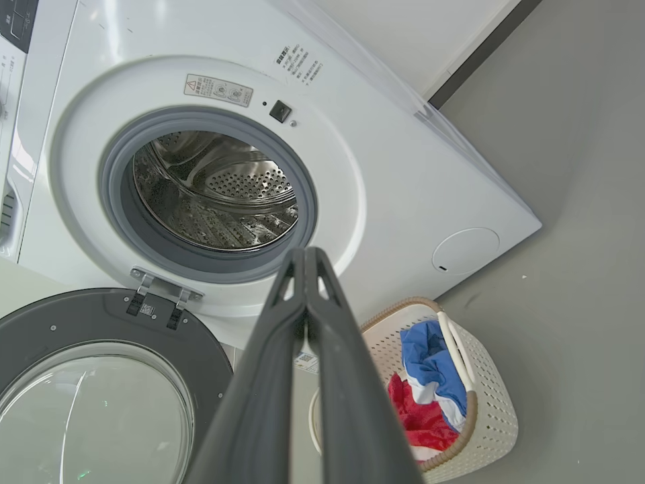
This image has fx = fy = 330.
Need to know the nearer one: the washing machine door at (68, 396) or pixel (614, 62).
washing machine door at (68, 396)
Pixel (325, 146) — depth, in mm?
462
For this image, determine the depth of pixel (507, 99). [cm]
80.9
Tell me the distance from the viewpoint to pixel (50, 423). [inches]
18.2
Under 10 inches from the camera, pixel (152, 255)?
no
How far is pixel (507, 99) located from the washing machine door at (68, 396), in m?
1.071
